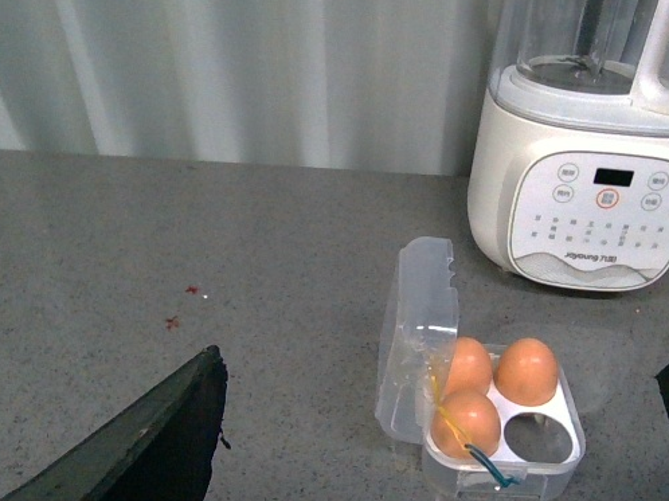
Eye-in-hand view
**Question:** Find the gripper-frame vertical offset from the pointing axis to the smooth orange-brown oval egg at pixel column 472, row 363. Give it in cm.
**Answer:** Down by 16.8 centimetres

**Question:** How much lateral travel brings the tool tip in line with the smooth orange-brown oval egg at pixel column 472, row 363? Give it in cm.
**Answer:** Right by 4.1 centimetres

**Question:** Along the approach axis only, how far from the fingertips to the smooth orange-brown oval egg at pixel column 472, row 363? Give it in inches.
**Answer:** 7.5 inches

